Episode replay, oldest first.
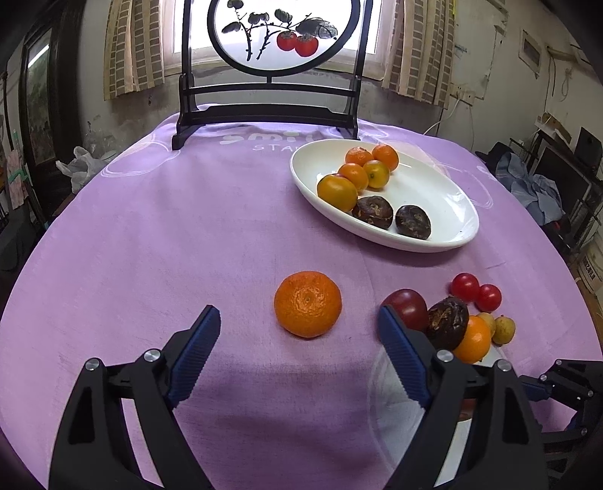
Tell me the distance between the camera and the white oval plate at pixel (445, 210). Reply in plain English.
The depth is 0.274 metres.
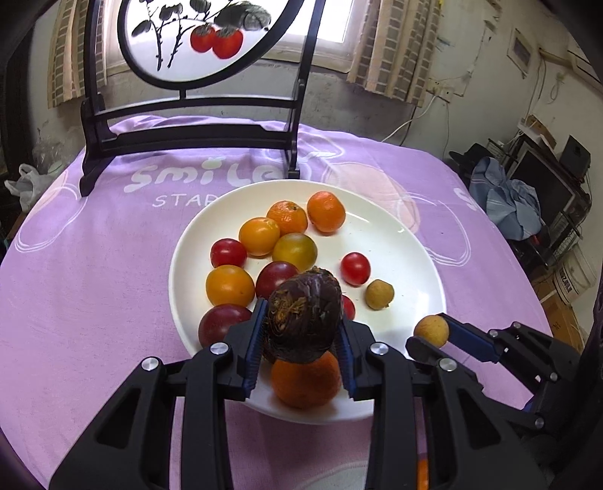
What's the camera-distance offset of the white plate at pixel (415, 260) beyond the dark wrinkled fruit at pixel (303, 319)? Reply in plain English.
Around 0.148 metres deeper.
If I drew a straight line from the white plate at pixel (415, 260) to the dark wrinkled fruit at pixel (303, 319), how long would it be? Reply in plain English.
Around 0.197 metres, point to point.
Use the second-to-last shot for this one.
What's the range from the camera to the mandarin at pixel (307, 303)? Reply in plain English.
Maybe 0.138 metres.
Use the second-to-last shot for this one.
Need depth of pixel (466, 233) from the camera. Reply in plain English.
Estimated at 0.214 metres.
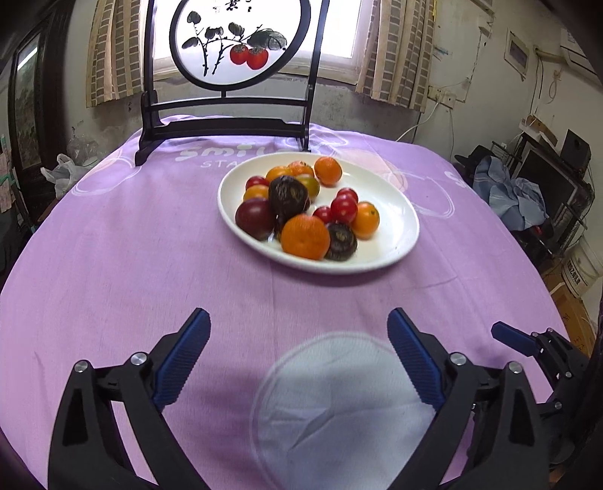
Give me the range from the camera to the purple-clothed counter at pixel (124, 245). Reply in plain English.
About 0.216 metres from the camera.
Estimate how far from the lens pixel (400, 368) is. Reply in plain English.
Roughly 0.166 metres from the viewpoint.
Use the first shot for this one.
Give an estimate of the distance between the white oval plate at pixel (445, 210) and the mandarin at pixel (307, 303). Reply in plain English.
They're about 0.256 metres apart.
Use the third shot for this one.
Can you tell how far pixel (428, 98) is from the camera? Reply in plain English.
0.857 metres from the camera.
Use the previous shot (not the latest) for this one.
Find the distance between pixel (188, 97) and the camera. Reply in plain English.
The camera is 0.251 metres from pixel (188, 97).
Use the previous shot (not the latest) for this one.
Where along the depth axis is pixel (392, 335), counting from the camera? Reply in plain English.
0.189 metres.
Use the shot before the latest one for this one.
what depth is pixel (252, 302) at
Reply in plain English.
0.173 metres from the camera.
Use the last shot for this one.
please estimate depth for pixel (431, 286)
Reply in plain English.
Approximately 0.235 metres.
